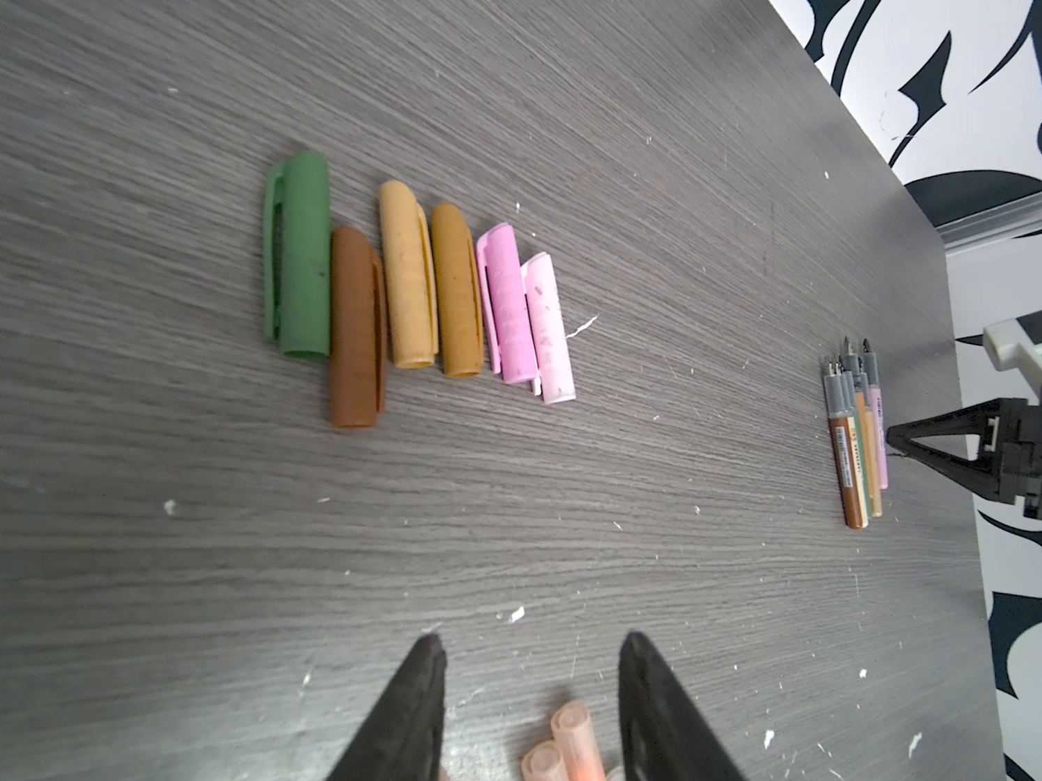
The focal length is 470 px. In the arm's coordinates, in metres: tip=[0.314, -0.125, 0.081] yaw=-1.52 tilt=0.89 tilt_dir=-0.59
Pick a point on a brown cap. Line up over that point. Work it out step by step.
Brown cap: pixel (356, 267)
Going straight down, the gripper lands at: (394, 606)
Gap right in the picture ≈ -0.022 m
Gap up in the picture ≈ 0.098 m
Picture right, in the arm's axes = (cos(yaw), sin(yaw)) = (cos(-1.52), sin(-1.52)) = (0.051, -0.999)
Picture up, in the arm's axes = (-sin(yaw), cos(yaw)) = (0.999, 0.051)
Move = gap right * picture right + gap up * picture up = -0.022 * (0.051, -0.999) + 0.098 * (0.999, 0.051) = (0.097, 0.027) m
Goal = tip + move = (0.314, -0.125) + (0.097, 0.027) = (0.411, -0.098) m
Distance to move = sqrt(0.097^2 + 0.027^2) = 0.101 m
Lined up before the move (within 0.02 m)? 0.101 >= 0.02, so no
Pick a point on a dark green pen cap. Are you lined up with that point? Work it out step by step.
Dark green pen cap: pixel (297, 258)
Going straight down, the gripper lands at: (394, 606)
Gap right in the picture ≈ -0.039 m
Gap up in the picture ≈ 0.096 m
Picture right, in the arm's axes = (cos(yaw), sin(yaw)) = (cos(-1.52), sin(-1.52)) = (0.051, -0.999)
Picture up, in the arm's axes = (-sin(yaw), cos(yaw)) = (0.999, 0.051)
Move = gap right * picture right + gap up * picture up = -0.039 * (0.051, -0.999) + 0.096 * (0.999, 0.051) = (0.094, 0.044) m
Goal = tip + move = (0.314, -0.125) + (0.094, 0.044) = (0.408, -0.081) m
Distance to move = sqrt(0.094^2 + 0.044^2) = 0.104 m
Lined up (within 0.02 m)? 0.104 >= 0.02, so no
